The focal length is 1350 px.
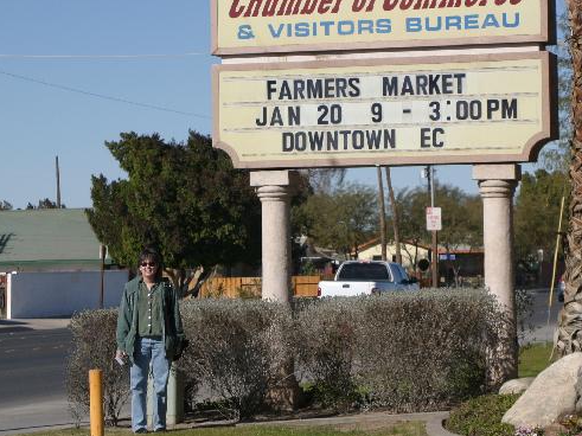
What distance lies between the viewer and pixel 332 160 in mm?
15756

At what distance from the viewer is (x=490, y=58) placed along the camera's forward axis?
15.3m

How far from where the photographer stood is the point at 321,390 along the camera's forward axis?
14934 millimetres

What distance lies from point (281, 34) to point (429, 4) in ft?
5.86

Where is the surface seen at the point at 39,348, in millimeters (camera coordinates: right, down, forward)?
(-5699, 2970, 31027)

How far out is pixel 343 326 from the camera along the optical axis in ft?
47.8

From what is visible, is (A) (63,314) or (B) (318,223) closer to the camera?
(A) (63,314)

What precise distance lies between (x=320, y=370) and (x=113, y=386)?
2.28m

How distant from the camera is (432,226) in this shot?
39058mm

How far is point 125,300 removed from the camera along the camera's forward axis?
13.2 metres

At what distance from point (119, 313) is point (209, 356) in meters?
1.17

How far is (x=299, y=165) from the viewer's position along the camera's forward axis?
1583cm

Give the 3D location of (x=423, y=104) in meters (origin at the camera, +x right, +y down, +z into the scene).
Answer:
(1.53, -1.31, 15.51)

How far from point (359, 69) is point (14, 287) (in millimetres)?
38469

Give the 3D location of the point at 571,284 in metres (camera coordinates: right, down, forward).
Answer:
(2.92, 0.70, 13.94)

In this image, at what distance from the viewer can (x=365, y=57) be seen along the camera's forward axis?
15642 millimetres

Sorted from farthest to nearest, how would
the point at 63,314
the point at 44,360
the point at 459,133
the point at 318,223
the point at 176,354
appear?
the point at 318,223 > the point at 63,314 > the point at 44,360 > the point at 459,133 > the point at 176,354

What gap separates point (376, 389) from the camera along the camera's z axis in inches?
565

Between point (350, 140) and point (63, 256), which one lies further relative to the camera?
point (63, 256)

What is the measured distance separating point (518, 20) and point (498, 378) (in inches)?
160

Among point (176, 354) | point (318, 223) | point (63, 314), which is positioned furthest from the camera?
point (318, 223)

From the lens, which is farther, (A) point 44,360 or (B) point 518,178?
(A) point 44,360

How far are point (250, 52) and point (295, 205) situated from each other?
47.1 m
